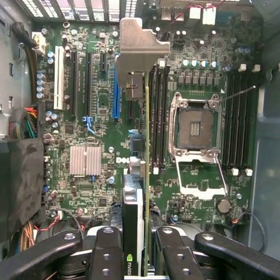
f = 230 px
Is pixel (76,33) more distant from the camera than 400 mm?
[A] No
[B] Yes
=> A
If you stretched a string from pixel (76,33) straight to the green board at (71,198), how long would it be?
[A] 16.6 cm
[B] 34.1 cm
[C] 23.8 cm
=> C
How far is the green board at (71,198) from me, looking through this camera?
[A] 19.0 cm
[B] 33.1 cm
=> B
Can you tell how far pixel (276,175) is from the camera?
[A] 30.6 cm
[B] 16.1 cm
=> A
